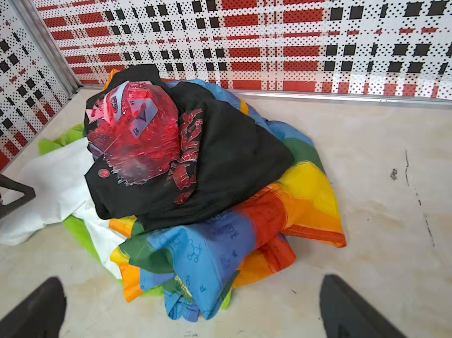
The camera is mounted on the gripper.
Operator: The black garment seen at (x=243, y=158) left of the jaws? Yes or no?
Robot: no
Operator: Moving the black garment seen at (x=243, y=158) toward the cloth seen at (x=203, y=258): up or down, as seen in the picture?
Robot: down
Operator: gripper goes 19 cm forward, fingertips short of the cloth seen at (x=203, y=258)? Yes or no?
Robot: no
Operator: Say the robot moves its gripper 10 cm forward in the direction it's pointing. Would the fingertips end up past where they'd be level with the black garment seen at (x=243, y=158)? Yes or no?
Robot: no
